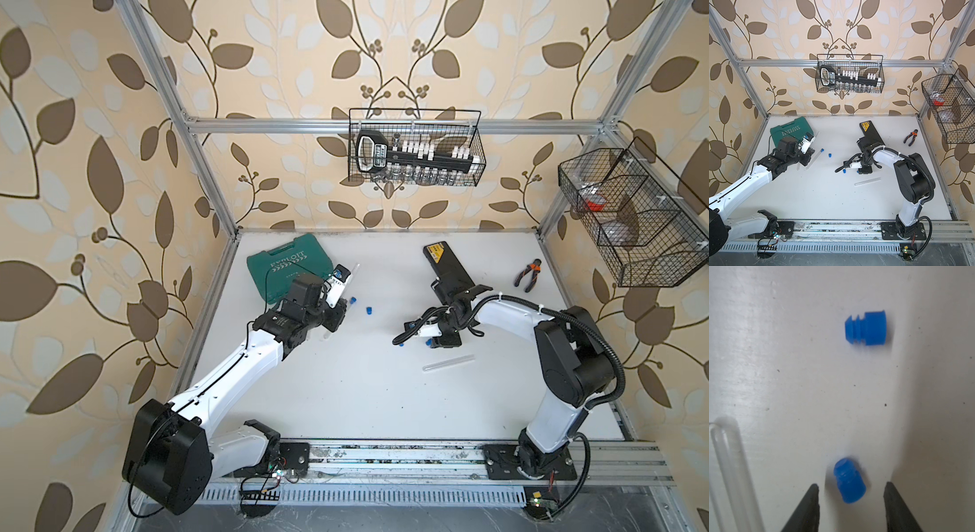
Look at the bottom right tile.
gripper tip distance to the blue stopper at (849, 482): 7 millimetres
